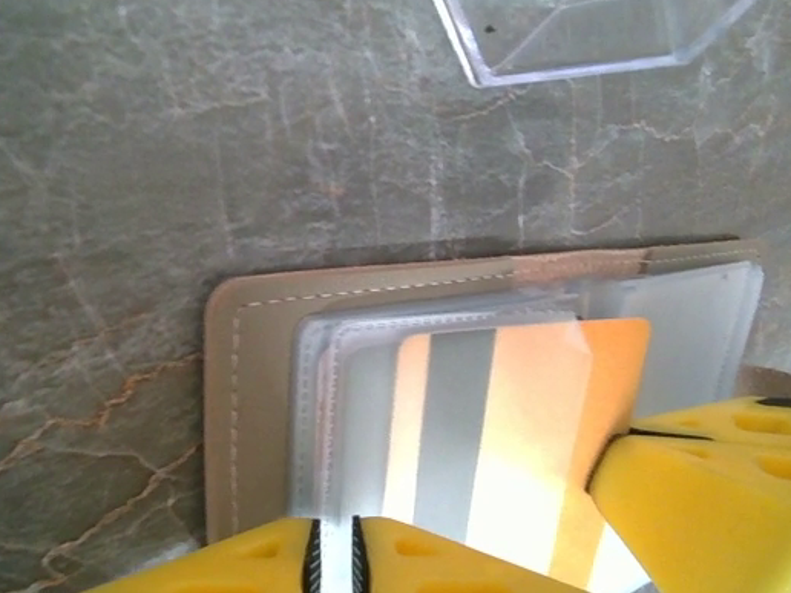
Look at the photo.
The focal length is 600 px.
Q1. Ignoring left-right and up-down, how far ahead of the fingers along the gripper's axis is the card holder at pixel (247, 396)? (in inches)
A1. 0.3 inches

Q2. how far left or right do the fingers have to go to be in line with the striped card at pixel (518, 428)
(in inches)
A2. 1.3 inches right

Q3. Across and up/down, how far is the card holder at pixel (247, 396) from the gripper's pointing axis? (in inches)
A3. 0.5 inches left, then 0.9 inches up

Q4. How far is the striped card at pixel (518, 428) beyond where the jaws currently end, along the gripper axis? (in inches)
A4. 0.9 inches

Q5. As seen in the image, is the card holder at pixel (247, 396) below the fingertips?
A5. no

